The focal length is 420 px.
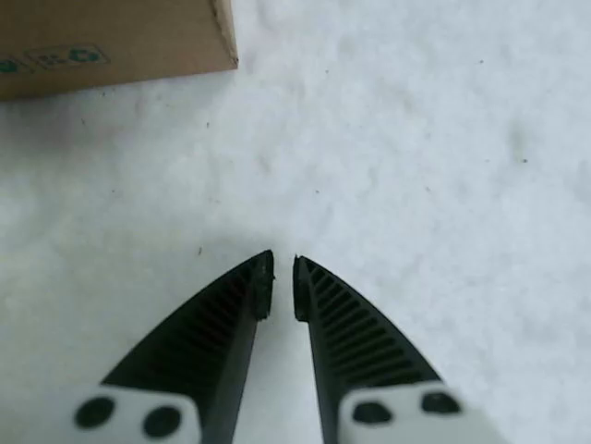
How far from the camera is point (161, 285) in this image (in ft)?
0.44

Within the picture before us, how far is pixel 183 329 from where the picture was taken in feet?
0.32

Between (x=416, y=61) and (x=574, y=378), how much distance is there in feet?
0.38

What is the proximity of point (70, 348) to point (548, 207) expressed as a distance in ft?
0.53

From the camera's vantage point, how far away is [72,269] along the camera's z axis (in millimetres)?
135

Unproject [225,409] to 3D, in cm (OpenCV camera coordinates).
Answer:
(-1.7, 4.0, 8.9)

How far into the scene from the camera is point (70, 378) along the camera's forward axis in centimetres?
13.3

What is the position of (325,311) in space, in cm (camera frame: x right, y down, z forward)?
(0.5, 2.3, 10.8)

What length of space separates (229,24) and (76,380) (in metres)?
0.12

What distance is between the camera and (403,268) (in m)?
0.14

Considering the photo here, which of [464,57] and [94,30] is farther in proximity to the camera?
[464,57]

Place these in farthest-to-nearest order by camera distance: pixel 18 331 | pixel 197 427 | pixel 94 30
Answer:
pixel 18 331 → pixel 94 30 → pixel 197 427

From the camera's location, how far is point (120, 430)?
2.72 inches

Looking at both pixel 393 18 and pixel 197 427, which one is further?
pixel 393 18

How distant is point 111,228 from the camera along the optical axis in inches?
5.34

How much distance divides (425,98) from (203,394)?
0.11 metres

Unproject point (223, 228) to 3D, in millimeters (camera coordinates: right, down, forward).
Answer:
(-26, 2, 136)

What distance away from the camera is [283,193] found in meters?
0.14

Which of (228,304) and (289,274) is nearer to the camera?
(228,304)

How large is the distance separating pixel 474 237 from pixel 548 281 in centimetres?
2.8

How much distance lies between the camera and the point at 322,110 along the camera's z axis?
0.454 feet

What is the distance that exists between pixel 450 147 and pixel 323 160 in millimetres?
42

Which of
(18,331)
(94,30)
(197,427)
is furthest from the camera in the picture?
(18,331)
